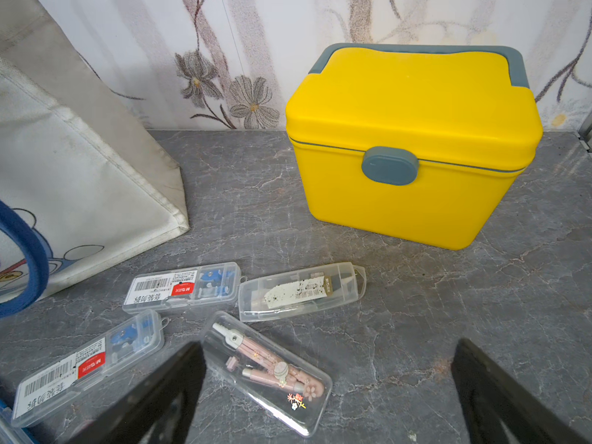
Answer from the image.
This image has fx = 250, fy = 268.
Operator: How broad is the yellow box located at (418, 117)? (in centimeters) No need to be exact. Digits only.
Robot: 19
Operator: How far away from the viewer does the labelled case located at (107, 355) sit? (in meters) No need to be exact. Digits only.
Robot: 0.25
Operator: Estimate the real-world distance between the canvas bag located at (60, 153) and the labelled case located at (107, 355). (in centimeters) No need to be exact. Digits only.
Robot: 19
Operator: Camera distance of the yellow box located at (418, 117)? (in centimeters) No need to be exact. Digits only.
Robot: 20
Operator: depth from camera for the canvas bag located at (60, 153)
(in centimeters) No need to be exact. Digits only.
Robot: 23
